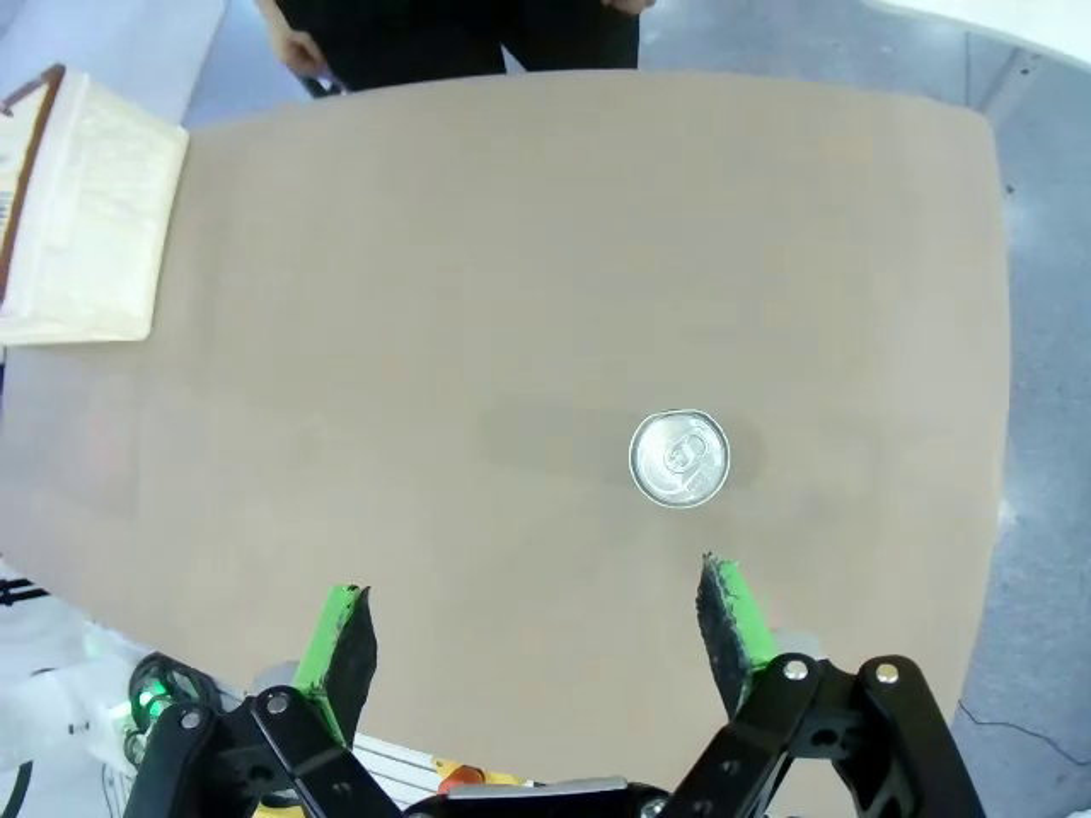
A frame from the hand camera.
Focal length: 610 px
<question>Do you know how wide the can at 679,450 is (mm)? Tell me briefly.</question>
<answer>Edge to edge, the can at 679,450 spans 52 millimeters.</answer>
